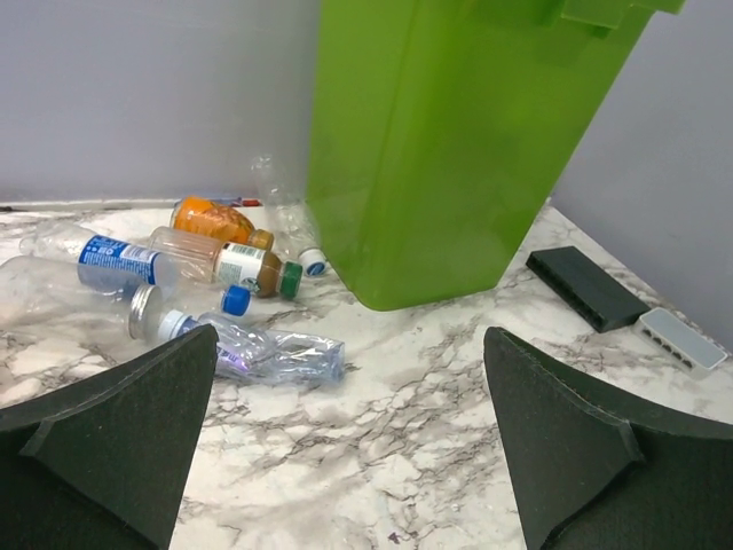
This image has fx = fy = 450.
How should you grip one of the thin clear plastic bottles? Close your jaws gently around its body, since thin plastic crumples and slips easily.
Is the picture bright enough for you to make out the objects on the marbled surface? Yes, the scene is evenly and brightly lit, so the objects are easy to make out.
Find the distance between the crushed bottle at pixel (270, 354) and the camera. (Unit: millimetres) Roughly 437 millimeters
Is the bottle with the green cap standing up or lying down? Lying on its side
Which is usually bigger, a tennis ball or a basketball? A basketball is much bigger than a tennis ball.
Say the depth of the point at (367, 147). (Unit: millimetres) Roughly 469 millimeters
